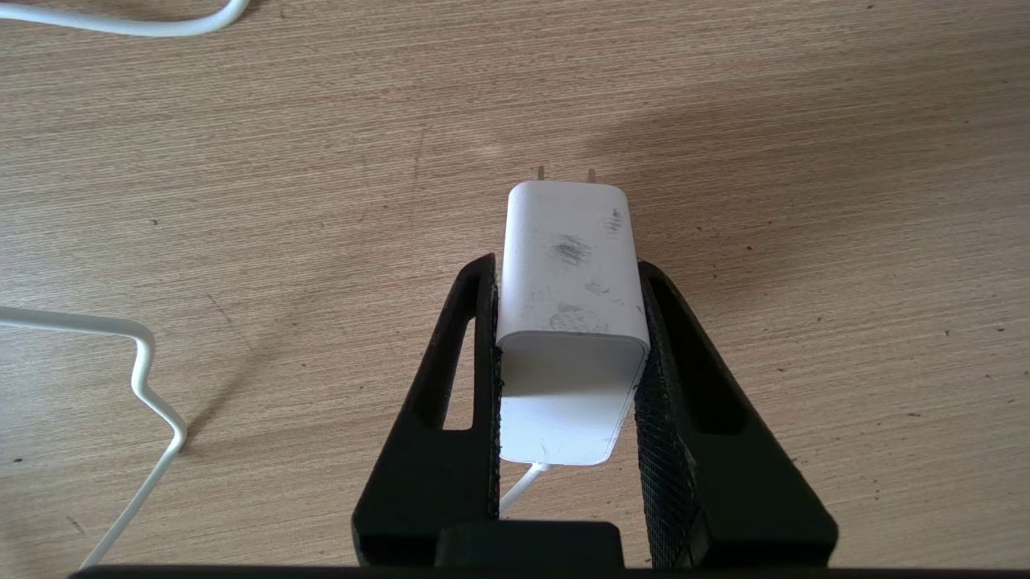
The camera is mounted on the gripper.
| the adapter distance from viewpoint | 11.3 cm |
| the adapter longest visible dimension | 7.2 cm |
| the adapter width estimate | 3.0 cm |
